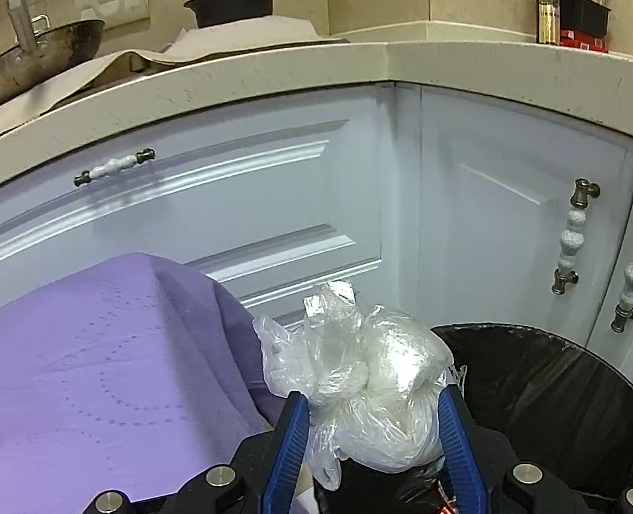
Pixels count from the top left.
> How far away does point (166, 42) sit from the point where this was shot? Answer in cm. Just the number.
86.1
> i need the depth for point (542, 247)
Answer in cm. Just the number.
36.0
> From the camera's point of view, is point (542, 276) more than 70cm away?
No
